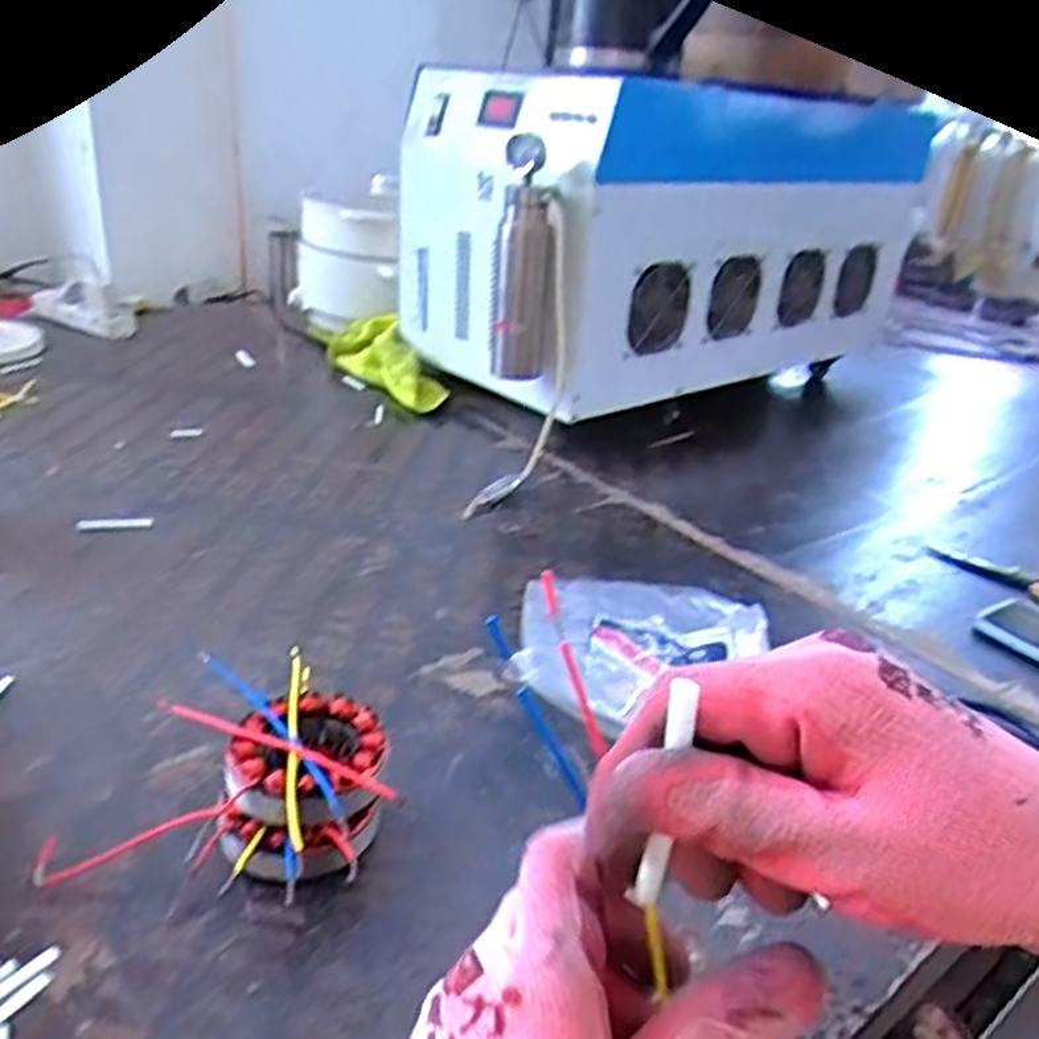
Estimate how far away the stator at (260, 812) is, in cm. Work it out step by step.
Edge pixels: (44, 842), (372, 839)
Physical size ≈ 18.5 cm
Apparent size = √((372 - 44)² + (842 - 839)²) = 328 px
Focal length ≈ 870 px
Depth = focal length · physical size / apparent size = 870 · 18.5 / 328 = 49.1 cm
